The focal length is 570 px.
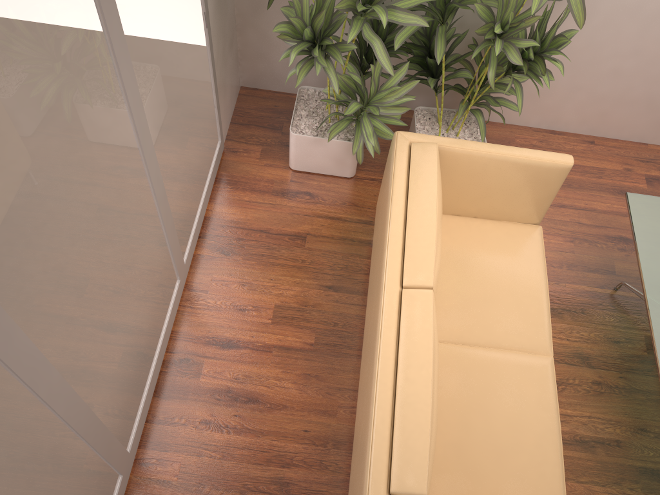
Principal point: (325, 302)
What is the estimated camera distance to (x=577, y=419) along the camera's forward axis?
290 cm

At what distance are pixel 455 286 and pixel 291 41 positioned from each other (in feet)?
4.67

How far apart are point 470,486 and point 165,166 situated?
6.14 ft

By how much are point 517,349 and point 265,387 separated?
4.04ft

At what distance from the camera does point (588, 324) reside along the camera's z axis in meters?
3.18

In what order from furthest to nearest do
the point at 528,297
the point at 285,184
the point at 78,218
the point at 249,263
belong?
1. the point at 285,184
2. the point at 249,263
3. the point at 528,297
4. the point at 78,218

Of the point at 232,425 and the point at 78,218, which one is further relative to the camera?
the point at 232,425

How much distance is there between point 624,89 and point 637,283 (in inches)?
49.6

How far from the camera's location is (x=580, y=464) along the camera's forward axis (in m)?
2.79

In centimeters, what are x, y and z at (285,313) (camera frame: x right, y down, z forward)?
(-22, 6, 308)

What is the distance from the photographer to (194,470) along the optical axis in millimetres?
2643

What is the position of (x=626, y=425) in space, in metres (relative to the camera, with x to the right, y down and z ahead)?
(1.54, 0.63, 2.90)

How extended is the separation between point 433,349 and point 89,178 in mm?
1308

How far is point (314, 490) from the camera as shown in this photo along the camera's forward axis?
2634 millimetres

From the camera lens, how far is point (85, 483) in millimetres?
2085

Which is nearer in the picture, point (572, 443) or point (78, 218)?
point (78, 218)

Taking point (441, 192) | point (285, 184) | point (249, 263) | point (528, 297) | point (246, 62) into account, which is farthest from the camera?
point (246, 62)

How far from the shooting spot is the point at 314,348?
2.99 meters

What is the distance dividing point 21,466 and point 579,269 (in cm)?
302

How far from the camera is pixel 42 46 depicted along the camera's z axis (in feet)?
4.60

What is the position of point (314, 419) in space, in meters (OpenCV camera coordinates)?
(-0.05, 0.57, 2.80)

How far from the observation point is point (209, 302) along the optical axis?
3082 millimetres

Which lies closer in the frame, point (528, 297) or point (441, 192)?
point (441, 192)
